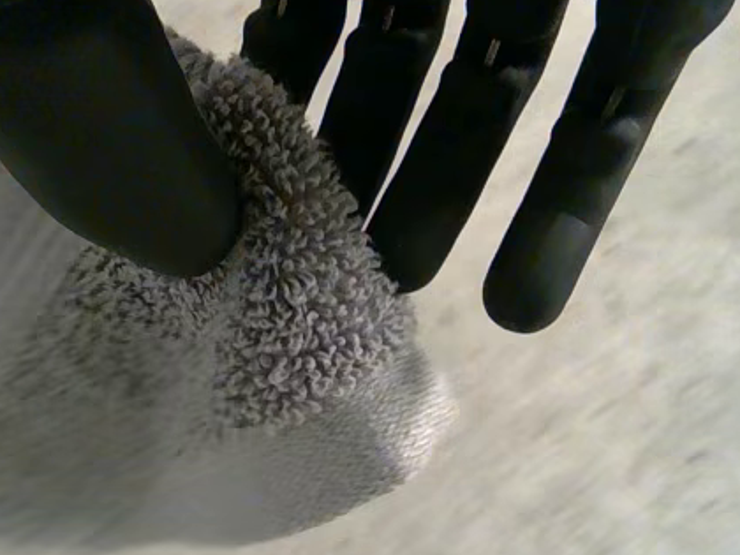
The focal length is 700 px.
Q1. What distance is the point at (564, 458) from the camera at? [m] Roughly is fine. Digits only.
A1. 0.65

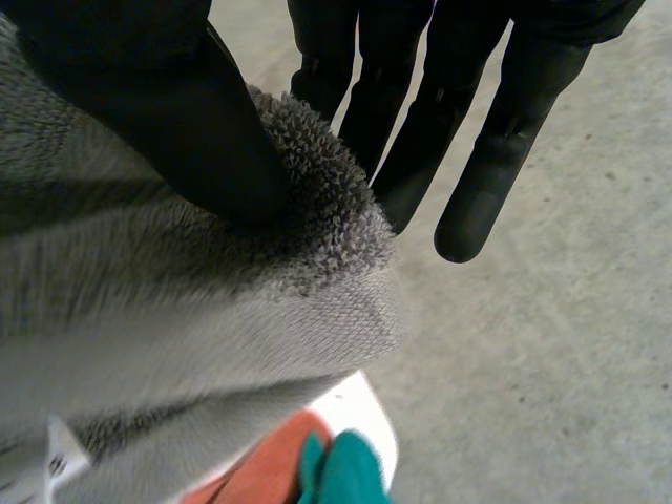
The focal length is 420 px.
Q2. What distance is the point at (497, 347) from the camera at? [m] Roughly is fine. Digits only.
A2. 0.61

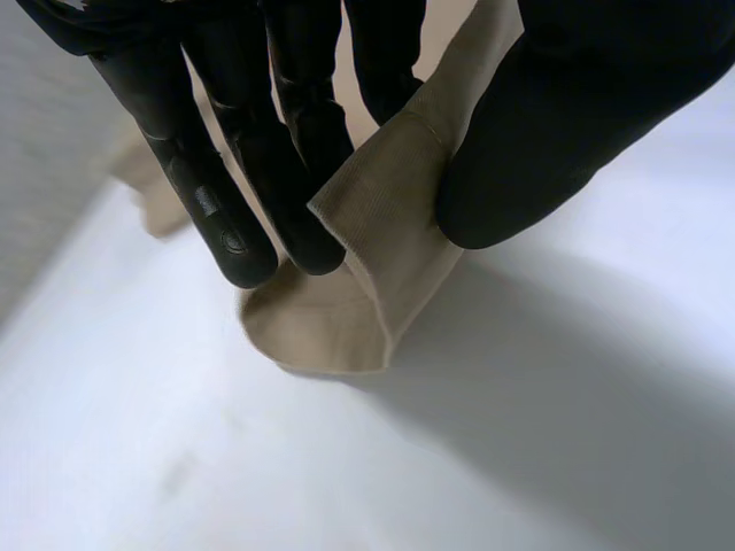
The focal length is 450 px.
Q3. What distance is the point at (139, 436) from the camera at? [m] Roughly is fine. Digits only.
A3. 0.30

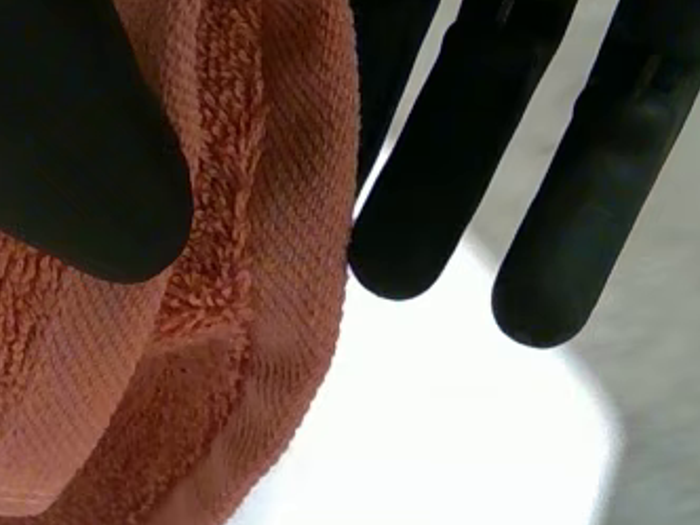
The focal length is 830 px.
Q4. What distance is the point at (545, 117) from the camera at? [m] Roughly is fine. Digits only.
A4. 0.71

